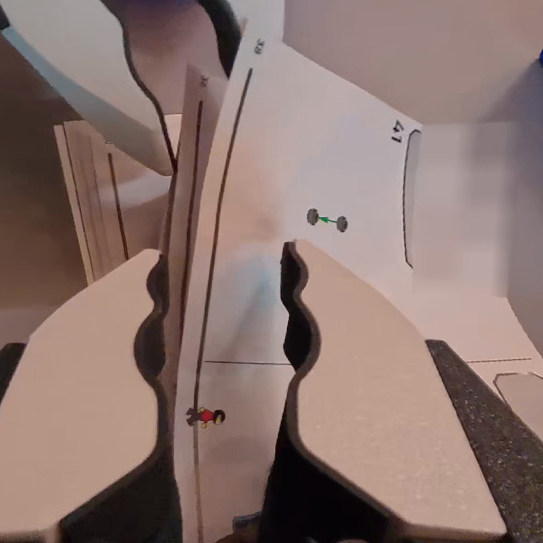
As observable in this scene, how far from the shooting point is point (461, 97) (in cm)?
25.6

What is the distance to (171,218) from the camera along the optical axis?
0.507 ft

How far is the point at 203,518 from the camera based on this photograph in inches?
5.28

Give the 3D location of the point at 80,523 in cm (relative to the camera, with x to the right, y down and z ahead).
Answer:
(-2.5, 3.3, 6.1)

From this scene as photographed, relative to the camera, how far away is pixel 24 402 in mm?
77

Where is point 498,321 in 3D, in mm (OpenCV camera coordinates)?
(86, 20, 199)

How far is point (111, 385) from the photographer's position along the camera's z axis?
0.266ft

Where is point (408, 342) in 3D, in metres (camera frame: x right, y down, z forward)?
(0.025, 0.014, 0.095)

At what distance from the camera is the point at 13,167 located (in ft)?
0.564

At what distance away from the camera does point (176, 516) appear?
0.131 m

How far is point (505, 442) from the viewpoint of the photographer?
76mm

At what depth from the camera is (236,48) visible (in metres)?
0.136
